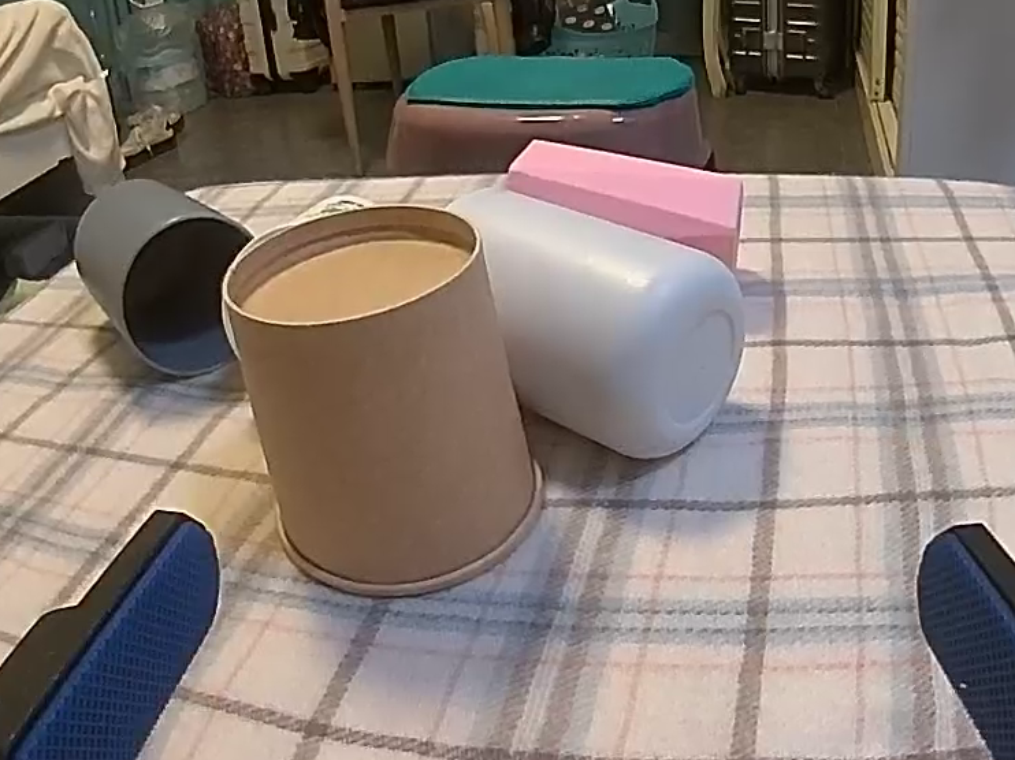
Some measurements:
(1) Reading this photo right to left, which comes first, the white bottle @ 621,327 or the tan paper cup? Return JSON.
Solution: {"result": "the white bottle"}
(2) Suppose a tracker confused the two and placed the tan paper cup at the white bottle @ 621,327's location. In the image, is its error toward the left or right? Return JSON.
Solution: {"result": "right"}
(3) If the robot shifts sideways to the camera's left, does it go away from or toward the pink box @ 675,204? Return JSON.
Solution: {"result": "away from"}
